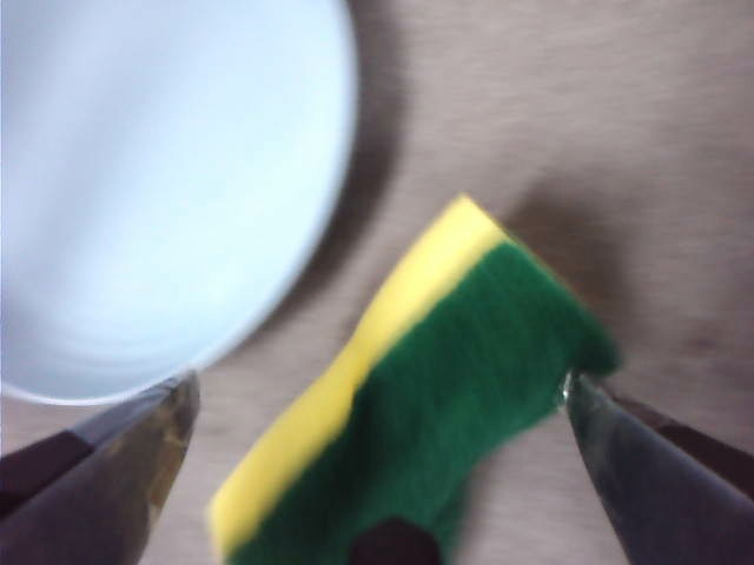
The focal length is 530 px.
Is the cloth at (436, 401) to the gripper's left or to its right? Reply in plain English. Pretty sure it's right.
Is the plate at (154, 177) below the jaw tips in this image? No.
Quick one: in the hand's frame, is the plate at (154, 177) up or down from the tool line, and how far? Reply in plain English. It's 3.6 centimeters up in the gripper's frame.
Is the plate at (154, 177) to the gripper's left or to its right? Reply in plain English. Pretty sure it's left.
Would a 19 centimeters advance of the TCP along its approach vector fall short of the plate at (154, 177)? No
